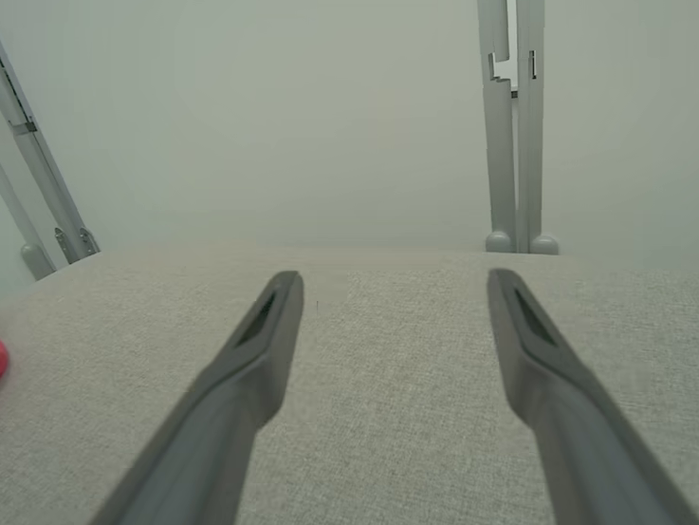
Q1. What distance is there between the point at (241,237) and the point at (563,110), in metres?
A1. It's about 0.650 metres.

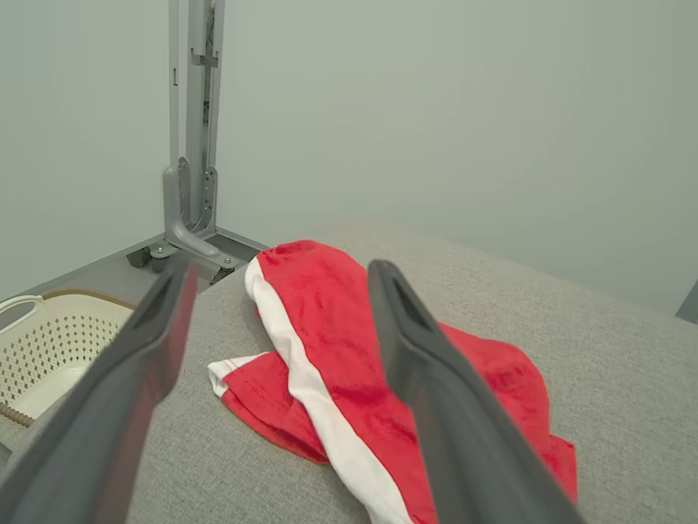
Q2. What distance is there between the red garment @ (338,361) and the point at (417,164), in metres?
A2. It's about 0.642 metres.

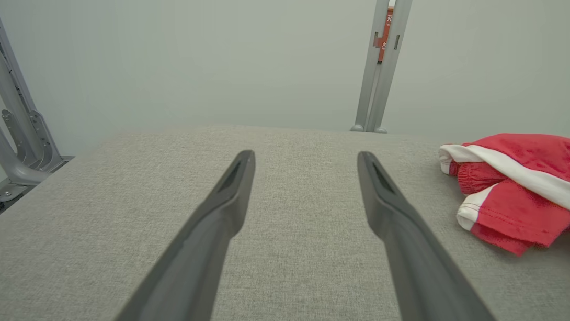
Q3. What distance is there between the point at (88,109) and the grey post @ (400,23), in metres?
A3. It's about 0.927 metres.

